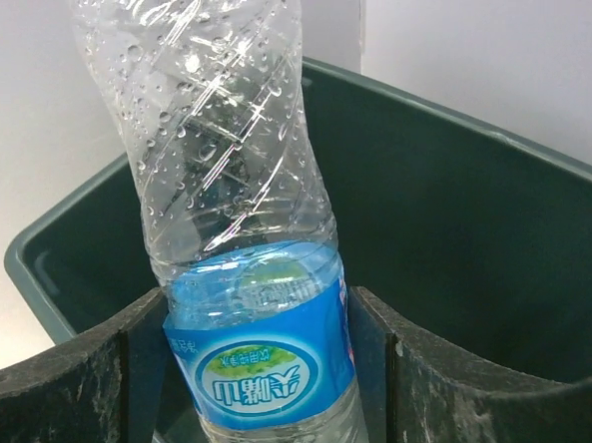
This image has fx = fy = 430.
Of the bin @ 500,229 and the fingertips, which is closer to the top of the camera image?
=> the bin @ 500,229
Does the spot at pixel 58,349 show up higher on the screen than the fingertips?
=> no
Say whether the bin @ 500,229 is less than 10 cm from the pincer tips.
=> no
